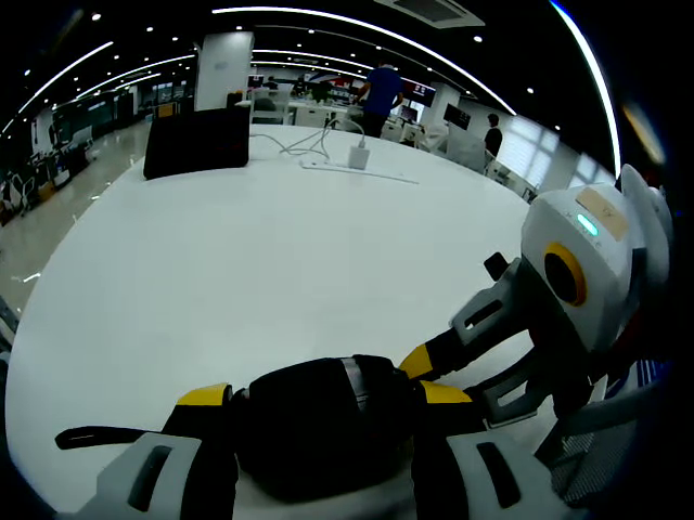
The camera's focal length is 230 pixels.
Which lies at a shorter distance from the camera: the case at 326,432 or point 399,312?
the case at 326,432
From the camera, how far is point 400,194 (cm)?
approx. 43.8 cm
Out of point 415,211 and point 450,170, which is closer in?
point 415,211
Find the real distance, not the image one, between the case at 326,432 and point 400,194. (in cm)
approx. 45.3 cm
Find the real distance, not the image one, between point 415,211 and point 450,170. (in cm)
approx. 66.0 cm
